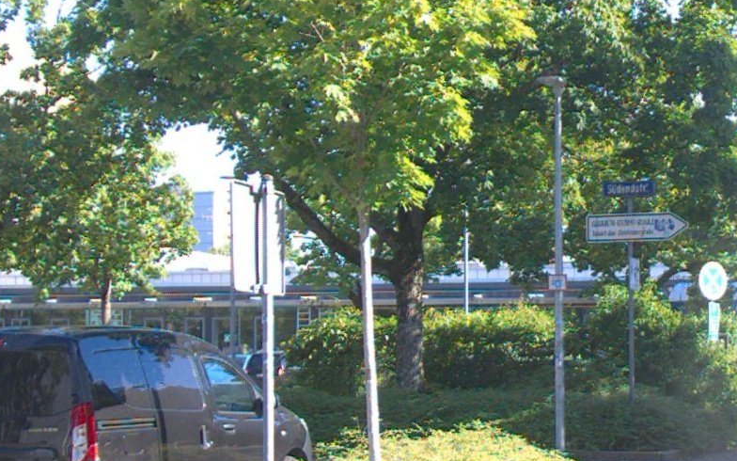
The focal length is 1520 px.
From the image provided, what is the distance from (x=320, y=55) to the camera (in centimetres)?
1214

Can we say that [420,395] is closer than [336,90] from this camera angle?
No

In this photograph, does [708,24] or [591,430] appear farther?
[708,24]

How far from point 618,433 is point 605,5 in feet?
16.6

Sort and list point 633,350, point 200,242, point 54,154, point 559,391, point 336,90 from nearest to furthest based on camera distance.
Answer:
point 336,90
point 559,391
point 633,350
point 54,154
point 200,242

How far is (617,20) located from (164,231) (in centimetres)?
2778

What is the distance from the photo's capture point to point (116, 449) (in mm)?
12018

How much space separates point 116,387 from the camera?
12.1 meters

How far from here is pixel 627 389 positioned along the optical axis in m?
20.4

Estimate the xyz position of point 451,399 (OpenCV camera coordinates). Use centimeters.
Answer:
(109, 212, 2000)

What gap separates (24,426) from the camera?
11.8 m

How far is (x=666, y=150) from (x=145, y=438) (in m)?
11.4

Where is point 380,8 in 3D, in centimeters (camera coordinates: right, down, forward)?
(10, -159, 1171)

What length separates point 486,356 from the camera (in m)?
23.3

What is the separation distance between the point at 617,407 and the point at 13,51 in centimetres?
1156

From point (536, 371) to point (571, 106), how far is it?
414cm

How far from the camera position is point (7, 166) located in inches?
937

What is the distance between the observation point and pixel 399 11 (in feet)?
36.2

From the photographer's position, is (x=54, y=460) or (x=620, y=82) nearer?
(x=54, y=460)

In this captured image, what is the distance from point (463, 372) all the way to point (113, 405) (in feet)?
38.5

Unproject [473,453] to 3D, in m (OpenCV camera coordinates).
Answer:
(0.90, 1.84, 13.16)

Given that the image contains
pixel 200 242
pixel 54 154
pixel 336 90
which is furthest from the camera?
pixel 200 242

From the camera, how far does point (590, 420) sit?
63.0ft
